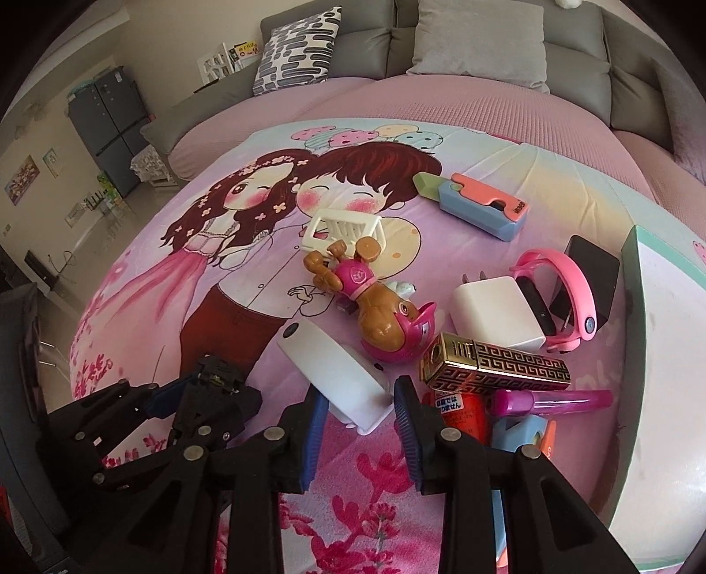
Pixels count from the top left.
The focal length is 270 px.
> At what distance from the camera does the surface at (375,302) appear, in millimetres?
roughly 126 mm
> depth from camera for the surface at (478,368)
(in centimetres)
roughly 9.7 cm
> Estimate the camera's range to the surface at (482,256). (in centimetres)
roughly 17.1 cm
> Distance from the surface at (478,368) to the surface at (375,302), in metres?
roughly 0.055 m
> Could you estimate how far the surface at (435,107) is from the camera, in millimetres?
roughly 358 mm
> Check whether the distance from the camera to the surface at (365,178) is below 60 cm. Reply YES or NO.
YES
